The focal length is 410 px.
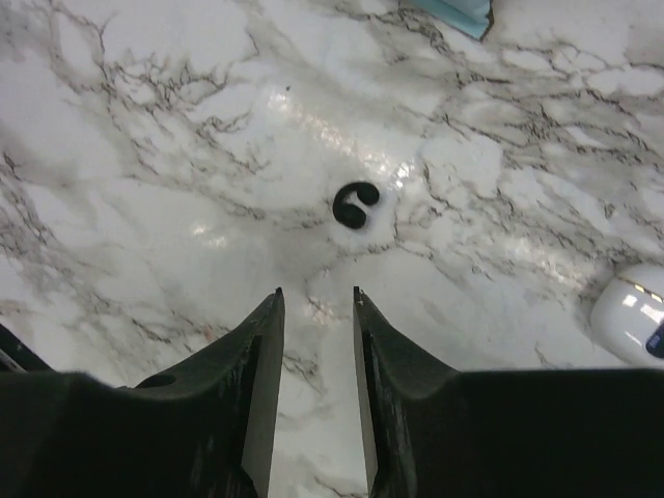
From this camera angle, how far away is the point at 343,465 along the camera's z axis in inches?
9.24

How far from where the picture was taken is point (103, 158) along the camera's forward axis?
0.263 meters

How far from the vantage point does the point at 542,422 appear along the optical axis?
31mm

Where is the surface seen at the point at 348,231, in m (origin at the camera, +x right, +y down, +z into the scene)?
(0.007, -0.011, 0.229)

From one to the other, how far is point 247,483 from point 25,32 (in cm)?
33.1

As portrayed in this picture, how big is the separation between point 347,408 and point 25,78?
303 mm

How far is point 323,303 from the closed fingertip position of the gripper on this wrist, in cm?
8.6

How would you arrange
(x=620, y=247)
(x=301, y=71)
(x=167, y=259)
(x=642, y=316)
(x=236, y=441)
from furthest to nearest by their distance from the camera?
1. (x=167, y=259)
2. (x=301, y=71)
3. (x=620, y=247)
4. (x=642, y=316)
5. (x=236, y=441)

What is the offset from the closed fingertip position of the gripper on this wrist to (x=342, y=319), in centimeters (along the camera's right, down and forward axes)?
(1.1, 1.9, 8.3)

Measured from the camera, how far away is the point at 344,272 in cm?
23.1

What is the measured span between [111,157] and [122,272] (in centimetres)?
7.5

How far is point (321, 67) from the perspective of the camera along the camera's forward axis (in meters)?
0.230

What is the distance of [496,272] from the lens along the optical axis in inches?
8.39

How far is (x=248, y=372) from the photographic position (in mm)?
89

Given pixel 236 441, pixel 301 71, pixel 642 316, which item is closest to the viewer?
pixel 236 441

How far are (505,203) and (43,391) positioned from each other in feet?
0.701

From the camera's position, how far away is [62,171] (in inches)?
10.63

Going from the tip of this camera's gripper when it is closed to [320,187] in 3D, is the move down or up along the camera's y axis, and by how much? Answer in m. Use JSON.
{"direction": "up", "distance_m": 0.056}

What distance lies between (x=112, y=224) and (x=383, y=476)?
254 millimetres

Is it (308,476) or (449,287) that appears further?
(308,476)

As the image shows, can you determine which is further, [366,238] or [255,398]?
[366,238]

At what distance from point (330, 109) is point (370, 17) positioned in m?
0.054

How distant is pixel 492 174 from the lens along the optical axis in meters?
0.212

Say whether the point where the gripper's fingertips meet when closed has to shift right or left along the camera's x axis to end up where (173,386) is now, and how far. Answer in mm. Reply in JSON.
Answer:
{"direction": "left", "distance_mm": 22}

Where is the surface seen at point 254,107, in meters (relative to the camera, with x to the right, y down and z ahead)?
(-0.047, -0.085, 0.239)

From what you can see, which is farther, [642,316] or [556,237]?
[556,237]

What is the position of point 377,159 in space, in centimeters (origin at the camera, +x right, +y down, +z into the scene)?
(2.3, -5.1, 22.5)
